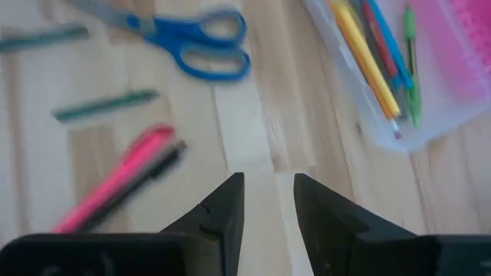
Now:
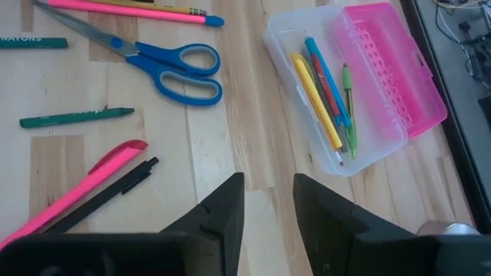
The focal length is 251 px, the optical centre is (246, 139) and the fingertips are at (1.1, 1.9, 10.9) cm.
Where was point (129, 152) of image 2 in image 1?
[157, 141]
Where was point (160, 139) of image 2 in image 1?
[188, 122]
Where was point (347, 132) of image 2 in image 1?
[408, 95]
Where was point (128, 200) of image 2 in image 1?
[161, 187]
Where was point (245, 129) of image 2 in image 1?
[280, 103]
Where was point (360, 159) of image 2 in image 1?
[425, 128]
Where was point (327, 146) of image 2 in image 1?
[380, 115]
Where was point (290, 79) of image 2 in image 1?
[331, 36]
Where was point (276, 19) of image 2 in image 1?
out of view
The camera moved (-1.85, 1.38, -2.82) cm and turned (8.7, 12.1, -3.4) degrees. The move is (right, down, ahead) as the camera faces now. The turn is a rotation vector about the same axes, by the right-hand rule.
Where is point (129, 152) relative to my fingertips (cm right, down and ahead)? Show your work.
Match in image 1: (157, 141)
Lens distortion: small
Without the rotation = (157, 141) rotated by (-8.7, -12.1, 3.4) degrees = (89, 174)
Parallax in x = 89 - 129 = -40 px
Pixels from centre = 89 - 246 = -157 px
Depth = (focal length * move right - pixels from centre * move ahead) / parallax = (251 * (-1.85) - (-157) * (-2.82)) / (-40) = (-464.35 - 442.74) / (-40) = -907.09 / (-40) = 22.7 cm
Right of the camera = (x - centre x) * depth / focal length = (129 - 246) * 22.7 / 251 = -10.6 cm
Down from the camera = (y - centre y) * depth / focal length = (152 - 139) * 22.7 / 251 = 1.2 cm
From the fingertips = (right, down, depth) - fingertips = (-10.6, 1.2, 22.7) - (1.1, 1.9, 10.9) = (-11.7, -0.7, 11.8) cm
Would closing now pinch that exact spot? no
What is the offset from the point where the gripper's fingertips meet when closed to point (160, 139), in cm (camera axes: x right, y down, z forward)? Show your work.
Match in image 1: (188, 122)
Lens distortion: small
Without the rotation = (188, 122) rotated by (-8.7, -12.1, 3.4) degrees = (128, 155)
Parallax in x = 128 - 160 = -32 px
Pixels from centre = 128 - 246 = -118 px
Depth = (focal length * move right - pixels from centre * move ahead) / parallax = (251 * (-1.85) - (-118) * (-2.82)) / (-32) = (-464.35 - 332.76) / (-32) = -797.11 / (-32) = 24.9 cm
Right of the camera = (x - centre x) * depth / focal length = (160 - 246) * 24.9 / 251 = -8.5 cm
Down from the camera = (y - centre y) * depth / focal length = (139 - 139) * 24.9 / 251 = 0.0 cm
From the fingertips = (right, down, depth) - fingertips = (-8.5, 0.0, 24.9) - (1.1, 1.9, 10.9) = (-9.6, -1.9, 14.0) cm
Would closing now pinch that exact spot? no
